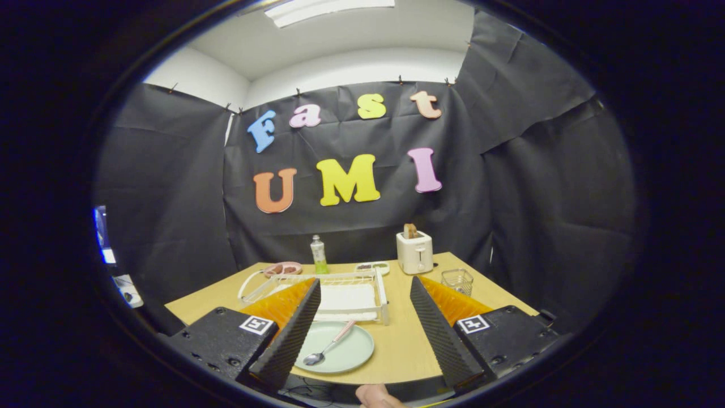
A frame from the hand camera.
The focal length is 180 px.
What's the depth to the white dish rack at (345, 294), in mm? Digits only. 552
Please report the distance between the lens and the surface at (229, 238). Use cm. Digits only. 100.8
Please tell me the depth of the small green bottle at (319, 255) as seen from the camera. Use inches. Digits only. 30.4
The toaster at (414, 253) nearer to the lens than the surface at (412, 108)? Yes.
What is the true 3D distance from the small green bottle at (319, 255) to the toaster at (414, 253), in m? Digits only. 0.414
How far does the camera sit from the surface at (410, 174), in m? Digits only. 1.030
